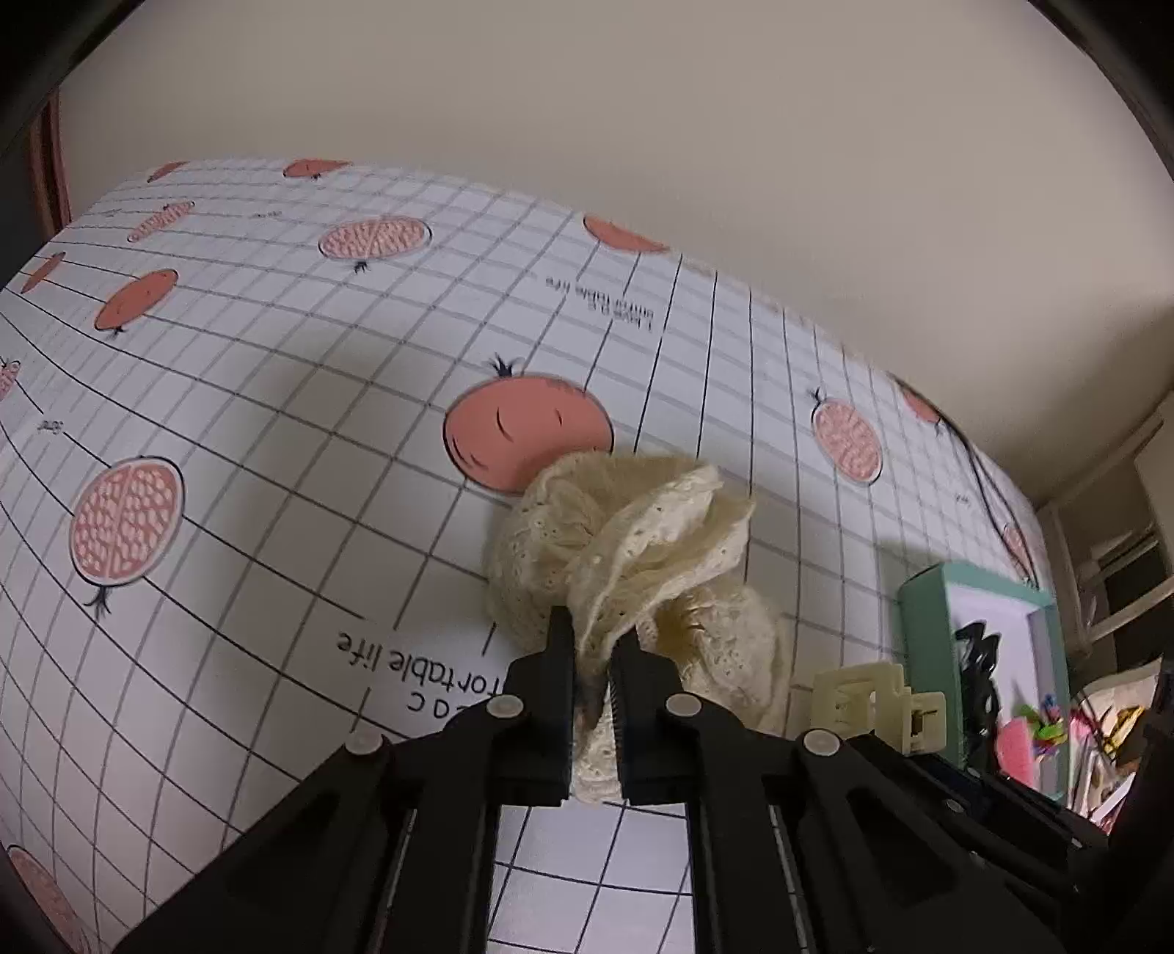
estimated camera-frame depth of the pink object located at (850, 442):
25 centimeters
